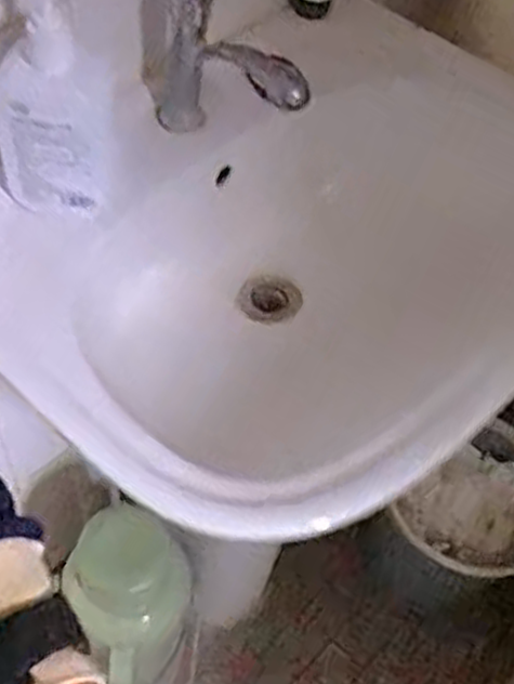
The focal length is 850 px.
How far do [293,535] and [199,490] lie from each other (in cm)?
6.3

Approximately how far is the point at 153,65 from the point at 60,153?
17.2cm

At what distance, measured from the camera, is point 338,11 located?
87.7 centimetres

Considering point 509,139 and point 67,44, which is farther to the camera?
point 509,139

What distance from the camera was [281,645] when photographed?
125.3 centimetres

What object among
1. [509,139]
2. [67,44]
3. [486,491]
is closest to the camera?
[67,44]

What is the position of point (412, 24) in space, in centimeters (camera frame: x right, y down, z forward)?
(15.5, -31.6, 84.4)

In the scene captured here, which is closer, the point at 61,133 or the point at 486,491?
the point at 61,133

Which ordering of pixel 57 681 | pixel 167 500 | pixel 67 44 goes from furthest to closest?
pixel 67 44
pixel 167 500
pixel 57 681

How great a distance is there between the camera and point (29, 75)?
1.894 ft

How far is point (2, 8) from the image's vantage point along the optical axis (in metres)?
0.589

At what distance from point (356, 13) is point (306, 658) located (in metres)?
0.881

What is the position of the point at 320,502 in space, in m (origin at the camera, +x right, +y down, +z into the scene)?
(0.039, 0.099, 0.523)

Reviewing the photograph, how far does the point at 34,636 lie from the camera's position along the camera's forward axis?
0.336 meters

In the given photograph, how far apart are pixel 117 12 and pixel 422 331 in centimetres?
40.9

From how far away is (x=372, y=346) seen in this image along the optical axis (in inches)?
33.96

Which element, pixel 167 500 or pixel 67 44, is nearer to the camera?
pixel 167 500

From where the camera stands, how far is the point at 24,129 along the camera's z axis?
0.592 meters

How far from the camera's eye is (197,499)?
51.7 centimetres

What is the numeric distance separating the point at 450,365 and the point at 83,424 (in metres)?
0.407

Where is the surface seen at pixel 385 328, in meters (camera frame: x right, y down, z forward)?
(0.129, -0.014, 0.857)

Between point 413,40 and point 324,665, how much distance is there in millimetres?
865

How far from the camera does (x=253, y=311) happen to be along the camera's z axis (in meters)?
0.802
